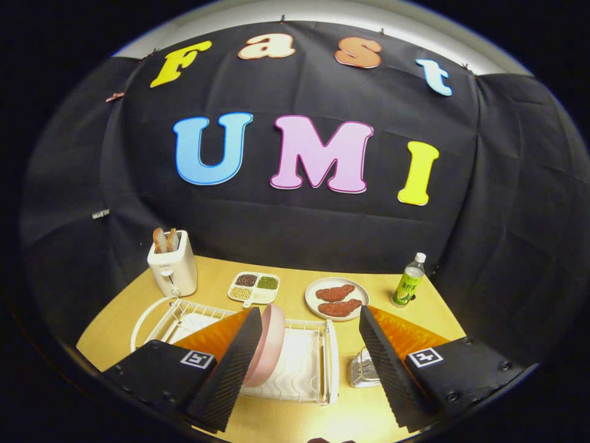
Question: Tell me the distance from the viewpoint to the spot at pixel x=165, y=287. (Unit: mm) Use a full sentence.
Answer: In this image, the depth of the spot at pixel x=165, y=287 is roughly 492 mm.

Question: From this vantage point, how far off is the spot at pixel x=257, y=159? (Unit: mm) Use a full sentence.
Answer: The distance from the camera to the spot at pixel x=257, y=159 comes out to 682 mm.

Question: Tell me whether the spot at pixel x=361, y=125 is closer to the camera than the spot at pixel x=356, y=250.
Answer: Yes.

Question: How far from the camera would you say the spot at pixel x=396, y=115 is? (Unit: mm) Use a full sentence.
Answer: The distance between the lens and the spot at pixel x=396, y=115 is 613 mm.

